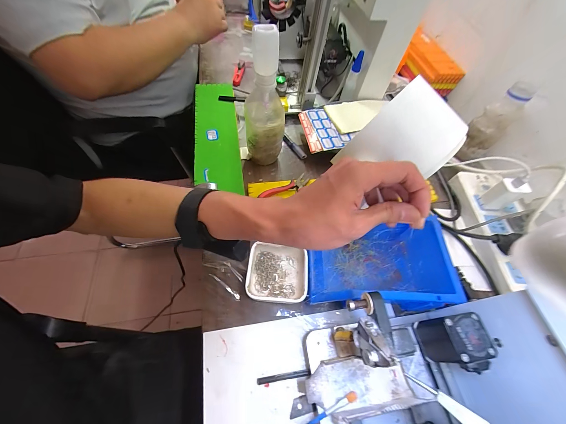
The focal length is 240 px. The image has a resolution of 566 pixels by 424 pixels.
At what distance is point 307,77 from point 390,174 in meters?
0.36

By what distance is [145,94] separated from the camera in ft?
1.85

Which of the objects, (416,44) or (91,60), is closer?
(91,60)

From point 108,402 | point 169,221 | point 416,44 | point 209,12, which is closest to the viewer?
point 169,221

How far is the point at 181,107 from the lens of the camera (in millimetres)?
621

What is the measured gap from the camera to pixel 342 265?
35.8 centimetres

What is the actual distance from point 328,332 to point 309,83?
0.44 m

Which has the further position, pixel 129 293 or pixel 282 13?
pixel 129 293

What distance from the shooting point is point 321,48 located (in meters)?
0.41

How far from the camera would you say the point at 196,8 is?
51.2 centimetres

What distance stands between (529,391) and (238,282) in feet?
1.08

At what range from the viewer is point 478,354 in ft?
0.75

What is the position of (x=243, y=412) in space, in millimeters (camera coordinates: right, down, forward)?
(-45, 228, 274)

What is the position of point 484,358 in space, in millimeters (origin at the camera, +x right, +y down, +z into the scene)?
(189, 139, 227)

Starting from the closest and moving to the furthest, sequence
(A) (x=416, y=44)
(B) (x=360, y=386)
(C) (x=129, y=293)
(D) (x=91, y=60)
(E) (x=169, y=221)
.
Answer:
1. (E) (x=169, y=221)
2. (B) (x=360, y=386)
3. (D) (x=91, y=60)
4. (A) (x=416, y=44)
5. (C) (x=129, y=293)

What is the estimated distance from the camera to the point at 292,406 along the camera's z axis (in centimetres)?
28.2

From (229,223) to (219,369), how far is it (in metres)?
0.20

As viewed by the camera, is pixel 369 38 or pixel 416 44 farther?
pixel 416 44

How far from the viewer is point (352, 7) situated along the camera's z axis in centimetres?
49.9

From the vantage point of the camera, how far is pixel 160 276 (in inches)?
40.68

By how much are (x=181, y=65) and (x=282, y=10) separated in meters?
0.28

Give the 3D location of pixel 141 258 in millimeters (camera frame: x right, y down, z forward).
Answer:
(-610, 200, 1038)

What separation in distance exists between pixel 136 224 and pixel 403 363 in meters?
0.35
